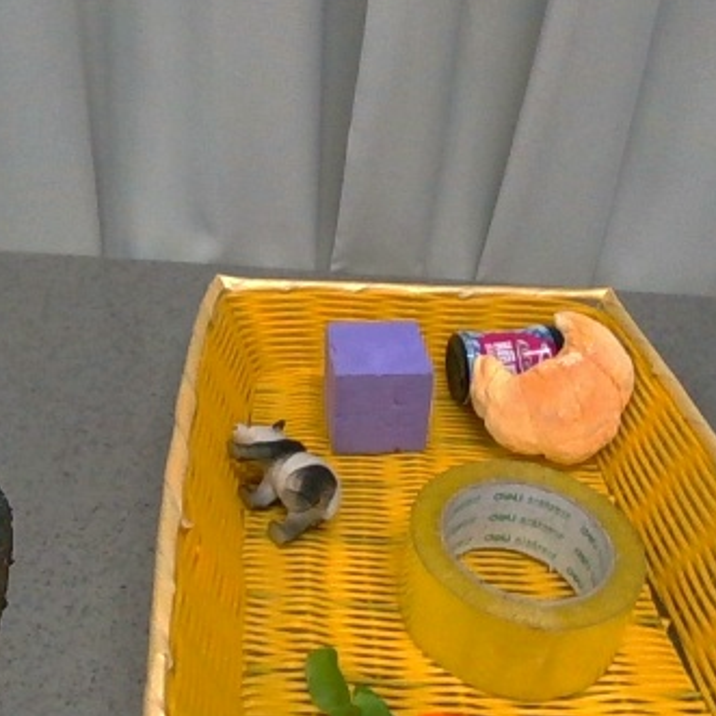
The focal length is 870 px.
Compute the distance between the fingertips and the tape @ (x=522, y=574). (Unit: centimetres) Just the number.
38.5
